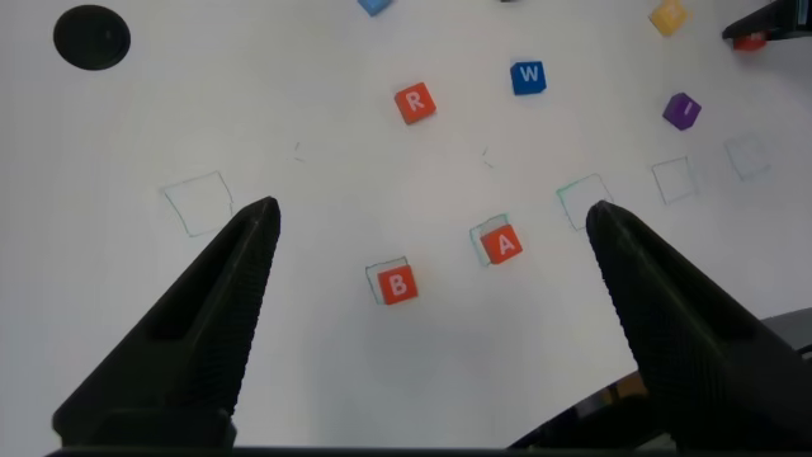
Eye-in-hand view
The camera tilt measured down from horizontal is 76 deg.
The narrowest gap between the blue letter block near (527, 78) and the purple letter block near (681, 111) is 0.153 meters.
